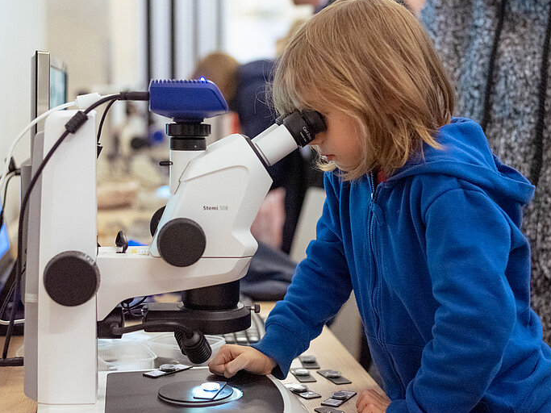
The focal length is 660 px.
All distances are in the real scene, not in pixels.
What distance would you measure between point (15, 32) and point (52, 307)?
1561 mm

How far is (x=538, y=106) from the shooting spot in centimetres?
138

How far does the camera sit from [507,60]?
1411 millimetres

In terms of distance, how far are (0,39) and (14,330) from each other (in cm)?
92

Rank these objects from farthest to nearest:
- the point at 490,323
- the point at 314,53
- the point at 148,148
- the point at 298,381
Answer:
the point at 148,148 > the point at 298,381 > the point at 314,53 > the point at 490,323

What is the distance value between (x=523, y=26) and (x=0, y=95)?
1323 millimetres

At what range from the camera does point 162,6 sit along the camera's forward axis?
4883mm

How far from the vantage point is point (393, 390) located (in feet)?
3.15

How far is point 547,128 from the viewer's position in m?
1.36

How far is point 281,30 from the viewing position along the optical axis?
17.1ft

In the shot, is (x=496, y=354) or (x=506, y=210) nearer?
(x=496, y=354)

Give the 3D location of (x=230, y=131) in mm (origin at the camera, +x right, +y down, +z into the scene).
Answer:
(-288, -480, 4202)

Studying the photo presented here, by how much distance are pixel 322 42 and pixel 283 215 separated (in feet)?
7.23

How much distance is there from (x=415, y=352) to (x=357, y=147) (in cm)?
29

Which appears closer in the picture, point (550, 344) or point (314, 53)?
point (314, 53)

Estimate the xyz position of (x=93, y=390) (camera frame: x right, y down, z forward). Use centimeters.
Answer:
(-21, 22, 77)

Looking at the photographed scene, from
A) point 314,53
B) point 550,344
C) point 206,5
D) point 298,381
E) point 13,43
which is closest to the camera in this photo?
point 314,53

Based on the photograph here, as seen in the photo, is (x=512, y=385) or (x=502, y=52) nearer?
(x=512, y=385)

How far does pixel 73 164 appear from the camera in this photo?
753 millimetres

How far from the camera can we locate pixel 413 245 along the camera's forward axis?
0.84 m

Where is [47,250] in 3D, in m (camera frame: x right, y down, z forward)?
(-0.26, 0.05, 0.75)

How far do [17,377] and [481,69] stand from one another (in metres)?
1.11

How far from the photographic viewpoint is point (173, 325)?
0.81 metres
